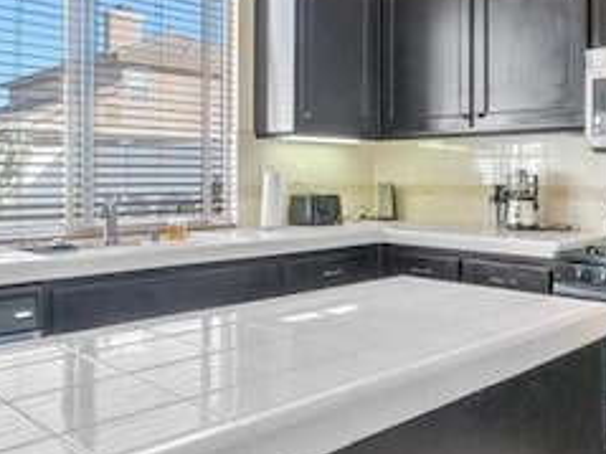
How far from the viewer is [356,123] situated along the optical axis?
12.3 ft

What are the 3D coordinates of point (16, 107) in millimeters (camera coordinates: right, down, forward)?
(-1162, -508, 3012)

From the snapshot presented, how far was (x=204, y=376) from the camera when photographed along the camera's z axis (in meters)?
0.96

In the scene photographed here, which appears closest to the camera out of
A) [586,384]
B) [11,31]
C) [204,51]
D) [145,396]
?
[145,396]

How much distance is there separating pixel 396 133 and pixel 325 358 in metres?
2.90

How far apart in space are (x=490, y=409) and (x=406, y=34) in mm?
2939

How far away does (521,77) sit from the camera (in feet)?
10.4

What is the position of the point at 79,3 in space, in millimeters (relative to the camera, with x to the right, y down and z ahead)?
(-971, -1003, 3159)

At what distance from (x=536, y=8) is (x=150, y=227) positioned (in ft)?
6.80

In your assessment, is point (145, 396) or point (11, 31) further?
point (11, 31)

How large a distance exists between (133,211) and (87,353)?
2.35 meters

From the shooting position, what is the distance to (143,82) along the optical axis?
3392 millimetres

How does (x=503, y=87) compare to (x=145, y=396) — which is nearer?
(x=145, y=396)

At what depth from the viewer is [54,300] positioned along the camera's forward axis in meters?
2.50

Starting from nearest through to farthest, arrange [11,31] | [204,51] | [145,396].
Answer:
[145,396] < [11,31] < [204,51]

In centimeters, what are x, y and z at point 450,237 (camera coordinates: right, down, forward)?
(68, 4, 314)

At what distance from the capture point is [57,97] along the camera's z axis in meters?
3.12

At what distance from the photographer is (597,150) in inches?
114

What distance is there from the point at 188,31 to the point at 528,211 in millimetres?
1917

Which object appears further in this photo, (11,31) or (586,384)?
(11,31)

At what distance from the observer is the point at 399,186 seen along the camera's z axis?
4189 millimetres

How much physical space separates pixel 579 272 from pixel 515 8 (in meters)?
1.31

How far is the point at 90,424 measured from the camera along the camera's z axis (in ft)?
2.63
